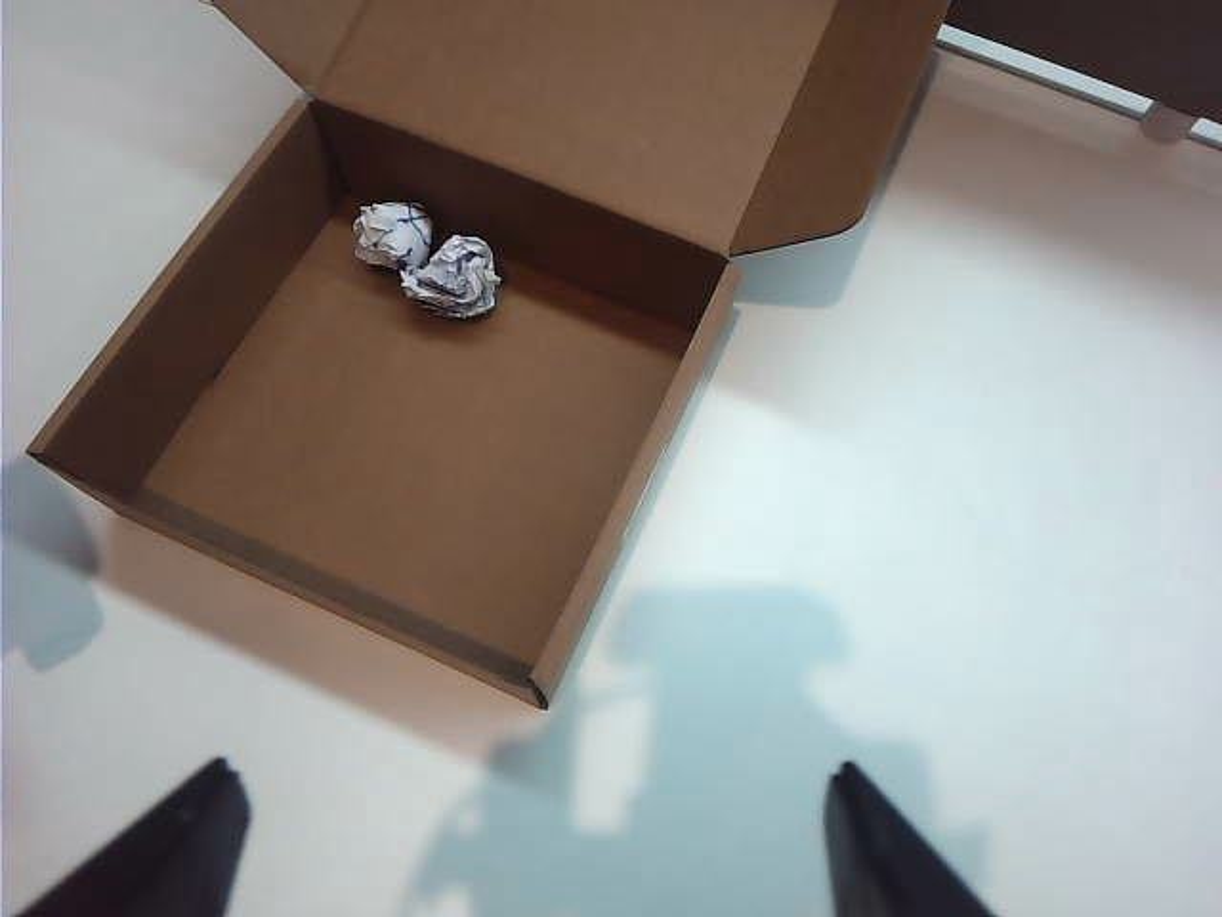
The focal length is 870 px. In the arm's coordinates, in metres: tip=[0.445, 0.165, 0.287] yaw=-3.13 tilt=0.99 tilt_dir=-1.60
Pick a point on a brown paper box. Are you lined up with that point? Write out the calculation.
Brown paper box: at (231, 325)
Going straight down, the gripper lands at: (567, 845)
Gap right in the picture ≈ -0.159 m
Gap up in the picture ≈ 0.208 m
Picture right, in the arm's axes = (cos(yaw), sin(yaw)) = (cos(-3.13), sin(-3.13)) = (-1.000, -0.012)
Picture up, in the arm's axes = (-sin(yaw), cos(yaw)) = (0.012, -1.000)
Move = gap right · picture right + gap up · picture up = -0.159 · (-1.000, -0.012) + 0.208 · (0.012, -1.000) = (0.161, -0.206) m
New position = tip + move = (0.445, 0.165) + (0.161, -0.206) = (0.606, -0.041) m
Length of the move = √(0.161² + (-0.206)²) = 0.261 m
Lined up (within 0.02 m)? 0.261 ≥ 0.02, so no
